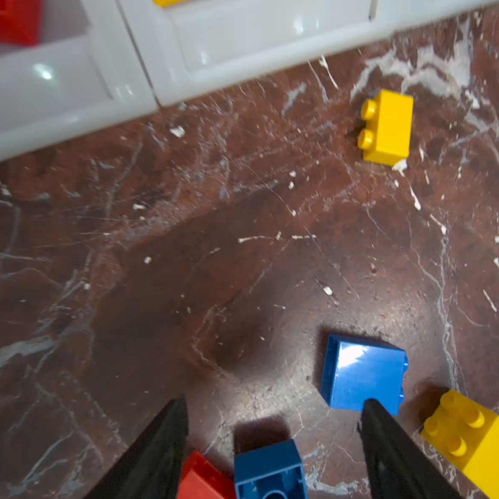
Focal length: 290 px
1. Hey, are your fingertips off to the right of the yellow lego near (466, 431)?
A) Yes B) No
B
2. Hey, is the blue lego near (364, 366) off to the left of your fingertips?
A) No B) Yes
A
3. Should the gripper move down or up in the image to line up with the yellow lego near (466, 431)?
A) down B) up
A
